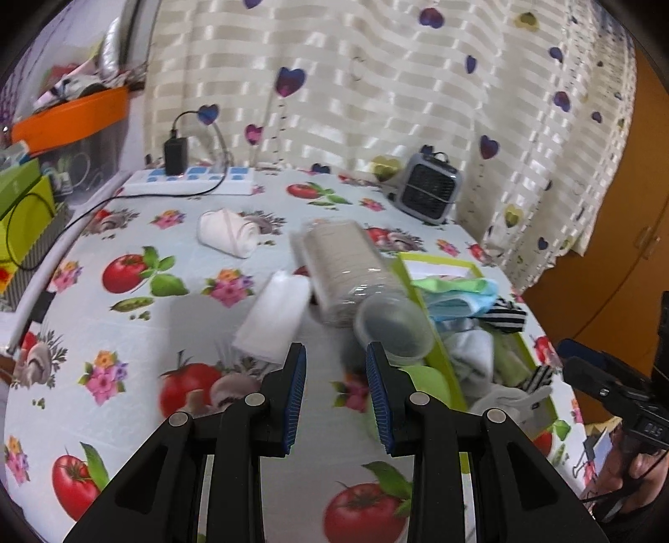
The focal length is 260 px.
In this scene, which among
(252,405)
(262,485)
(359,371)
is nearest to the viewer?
(252,405)

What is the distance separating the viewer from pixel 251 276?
0.28m

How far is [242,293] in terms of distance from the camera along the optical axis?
10.39 inches

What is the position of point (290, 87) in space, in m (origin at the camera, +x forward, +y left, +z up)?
(0.381, 0.082, 0.374)

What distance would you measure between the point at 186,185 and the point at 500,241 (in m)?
0.85

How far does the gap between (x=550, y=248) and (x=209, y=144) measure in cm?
109.1

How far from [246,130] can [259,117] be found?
4.2 cm

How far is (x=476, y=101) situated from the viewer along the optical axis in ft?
1.46

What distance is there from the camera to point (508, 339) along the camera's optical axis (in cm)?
26.9

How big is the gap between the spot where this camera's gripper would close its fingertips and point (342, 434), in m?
0.10

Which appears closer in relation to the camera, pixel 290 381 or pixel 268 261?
pixel 290 381

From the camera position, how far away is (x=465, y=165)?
1.907ft

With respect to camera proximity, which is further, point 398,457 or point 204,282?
point 204,282

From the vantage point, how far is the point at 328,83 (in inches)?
15.12

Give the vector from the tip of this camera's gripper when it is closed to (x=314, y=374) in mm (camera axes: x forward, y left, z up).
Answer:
(90, 17, -46)

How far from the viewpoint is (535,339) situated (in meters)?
0.33

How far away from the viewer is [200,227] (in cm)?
27.3

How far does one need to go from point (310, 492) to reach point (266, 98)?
588 millimetres

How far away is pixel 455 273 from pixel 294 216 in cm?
27.5

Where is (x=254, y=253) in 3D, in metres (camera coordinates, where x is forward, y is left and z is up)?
(0.313, 0.100, 0.038)

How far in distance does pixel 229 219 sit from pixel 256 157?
310 mm

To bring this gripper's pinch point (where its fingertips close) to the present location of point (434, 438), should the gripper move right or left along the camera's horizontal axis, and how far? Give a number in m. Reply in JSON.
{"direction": "right", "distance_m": 0.028}

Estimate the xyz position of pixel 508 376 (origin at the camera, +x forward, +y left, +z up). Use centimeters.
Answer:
(22.3, -19.3, -10.3)

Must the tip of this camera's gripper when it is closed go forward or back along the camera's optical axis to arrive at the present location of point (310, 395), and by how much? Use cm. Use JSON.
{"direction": "forward", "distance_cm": 7.4}

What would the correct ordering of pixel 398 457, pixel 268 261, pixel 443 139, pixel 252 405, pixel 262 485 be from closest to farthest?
pixel 252 405 < pixel 262 485 < pixel 398 457 < pixel 268 261 < pixel 443 139

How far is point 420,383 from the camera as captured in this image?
168mm

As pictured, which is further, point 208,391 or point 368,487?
point 208,391
